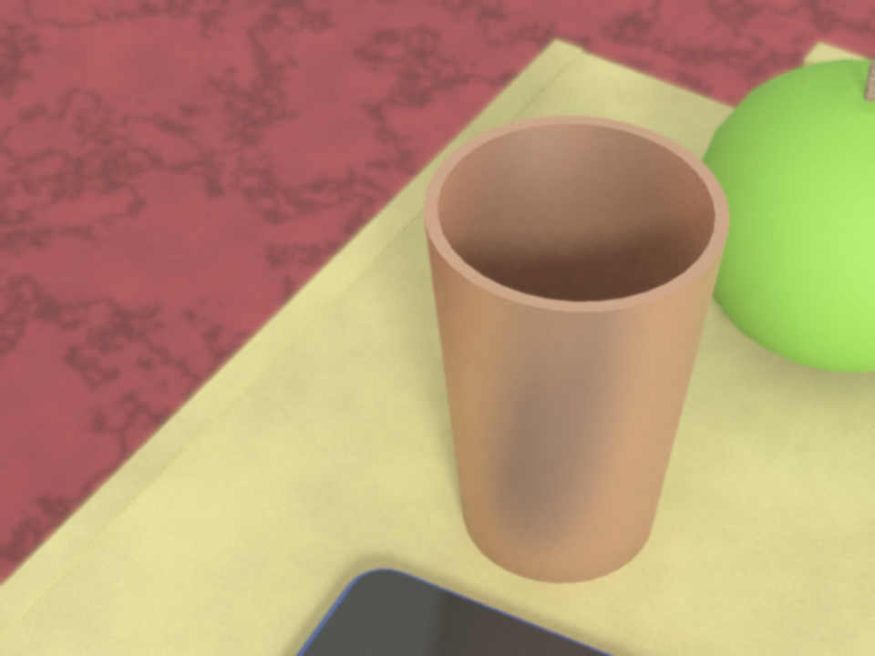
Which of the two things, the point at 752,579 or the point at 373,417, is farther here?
the point at 373,417

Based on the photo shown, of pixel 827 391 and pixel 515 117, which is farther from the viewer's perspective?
pixel 515 117

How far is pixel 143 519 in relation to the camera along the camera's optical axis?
58.3 cm

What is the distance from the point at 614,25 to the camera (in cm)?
262.5

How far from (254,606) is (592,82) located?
21.9 cm

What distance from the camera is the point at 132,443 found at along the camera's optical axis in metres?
2.157

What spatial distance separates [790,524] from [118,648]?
16.1 centimetres

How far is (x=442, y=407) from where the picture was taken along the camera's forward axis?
0.612 metres

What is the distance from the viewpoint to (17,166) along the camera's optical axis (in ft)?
8.008

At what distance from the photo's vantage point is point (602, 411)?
0.523 metres

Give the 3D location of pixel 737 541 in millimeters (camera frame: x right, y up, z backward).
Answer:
(71, -51, -580)

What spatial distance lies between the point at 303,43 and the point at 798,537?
6.755ft

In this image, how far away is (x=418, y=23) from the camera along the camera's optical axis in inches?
103.35

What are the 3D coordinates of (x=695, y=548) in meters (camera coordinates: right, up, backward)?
(0.061, -0.052, -0.578)

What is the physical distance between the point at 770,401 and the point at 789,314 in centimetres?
3.5

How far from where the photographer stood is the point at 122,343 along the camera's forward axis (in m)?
2.251

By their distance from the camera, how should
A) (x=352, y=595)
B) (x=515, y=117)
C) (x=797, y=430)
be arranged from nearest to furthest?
(x=352, y=595) → (x=797, y=430) → (x=515, y=117)

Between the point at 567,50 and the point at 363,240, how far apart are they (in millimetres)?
104

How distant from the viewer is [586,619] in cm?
56.2

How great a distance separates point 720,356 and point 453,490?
8.4cm

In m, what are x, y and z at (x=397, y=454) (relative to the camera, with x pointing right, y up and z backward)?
(-0.010, -0.031, -0.600)

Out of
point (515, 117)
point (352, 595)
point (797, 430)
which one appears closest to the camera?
point (352, 595)
